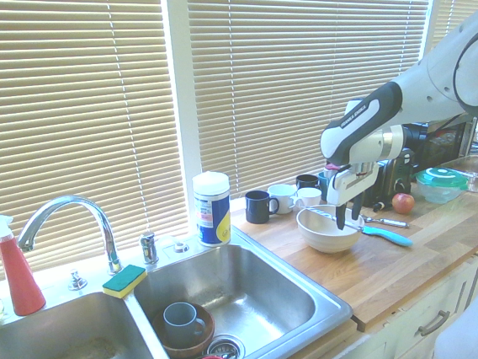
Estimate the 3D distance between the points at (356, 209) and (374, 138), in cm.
30.6
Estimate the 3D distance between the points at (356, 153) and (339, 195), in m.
0.147
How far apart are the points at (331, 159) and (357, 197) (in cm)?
27.0
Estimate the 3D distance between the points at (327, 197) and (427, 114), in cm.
34.9
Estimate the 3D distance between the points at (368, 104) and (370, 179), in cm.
37.5
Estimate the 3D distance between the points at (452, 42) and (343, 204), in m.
0.481
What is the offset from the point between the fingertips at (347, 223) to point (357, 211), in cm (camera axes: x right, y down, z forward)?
2.9, -3.3, 0.6
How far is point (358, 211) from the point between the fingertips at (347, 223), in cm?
4.6
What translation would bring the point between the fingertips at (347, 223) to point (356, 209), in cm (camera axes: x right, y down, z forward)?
2.6, -4.1, 0.5
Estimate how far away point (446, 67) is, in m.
0.456
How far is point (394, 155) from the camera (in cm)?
72.2
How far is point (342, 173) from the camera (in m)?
0.828
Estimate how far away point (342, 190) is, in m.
0.828
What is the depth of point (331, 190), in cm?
83.0
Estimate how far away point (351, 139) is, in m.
0.649
